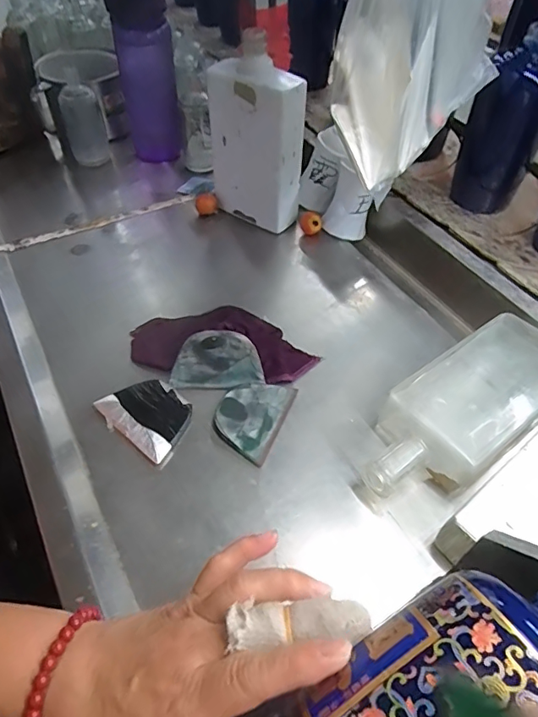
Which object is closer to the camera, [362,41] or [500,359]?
[362,41]

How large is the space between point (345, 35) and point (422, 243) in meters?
0.483

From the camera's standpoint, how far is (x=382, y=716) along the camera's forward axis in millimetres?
193

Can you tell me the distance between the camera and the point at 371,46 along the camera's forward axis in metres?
0.362

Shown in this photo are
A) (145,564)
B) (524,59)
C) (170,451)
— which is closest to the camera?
(145,564)

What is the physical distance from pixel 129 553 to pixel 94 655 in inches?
4.01

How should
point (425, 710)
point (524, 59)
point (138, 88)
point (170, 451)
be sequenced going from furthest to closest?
point (138, 88)
point (524, 59)
point (170, 451)
point (425, 710)

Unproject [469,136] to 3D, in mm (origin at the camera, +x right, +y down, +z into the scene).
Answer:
(235, -261, 572)

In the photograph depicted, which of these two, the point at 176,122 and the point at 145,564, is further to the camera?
the point at 176,122

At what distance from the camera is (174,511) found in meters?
0.377

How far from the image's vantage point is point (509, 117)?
21.07 inches

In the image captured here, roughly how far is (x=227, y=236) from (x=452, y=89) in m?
0.301

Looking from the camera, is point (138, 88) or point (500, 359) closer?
point (500, 359)

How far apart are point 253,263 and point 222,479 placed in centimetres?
29.4

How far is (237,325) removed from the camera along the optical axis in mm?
485

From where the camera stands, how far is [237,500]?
38.7 cm

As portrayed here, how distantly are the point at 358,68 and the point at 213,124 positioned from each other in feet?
0.829

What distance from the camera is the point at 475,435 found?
1.268 ft

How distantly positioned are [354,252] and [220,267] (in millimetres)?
167

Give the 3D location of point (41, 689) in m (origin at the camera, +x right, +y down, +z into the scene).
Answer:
(-0.114, 0.166, 0.244)

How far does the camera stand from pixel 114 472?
39.9 cm

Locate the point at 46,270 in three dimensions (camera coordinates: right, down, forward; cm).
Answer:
(-26.6, -10.5, 58.2)

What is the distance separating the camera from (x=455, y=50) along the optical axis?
412 millimetres
